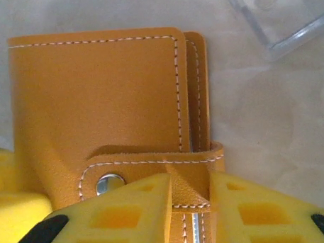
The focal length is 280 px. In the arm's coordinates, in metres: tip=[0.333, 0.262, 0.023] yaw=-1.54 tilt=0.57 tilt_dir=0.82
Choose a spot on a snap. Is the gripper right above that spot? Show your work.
Snap: at (111, 183)
Spot straight below the gripper: (191, 186)
Offset right in the image ≈ -0.023 m
Offset up in the image ≈ 0.003 m
Image right, in the arm's axes = (cos(yaw), sin(yaw)) = (cos(-1.54), sin(-1.54)) = (0.031, -1.000)
Image up, in the arm's axes = (-sin(yaw), cos(yaw)) = (1.000, 0.031)
Move = offset right × image right + offset up × image up = -0.023 × (0.031, -1.000) + 0.003 × (1.000, 0.031) = (0.002, 0.023) m
Goal = tip + move = (0.333, 0.262) + (0.002, 0.023) = (0.335, 0.285) m
Distance to move = √(0.002² + 0.023²) = 0.023 m
Lined up (within 0.02 m)? 0.023 ≥ 0.02, so no
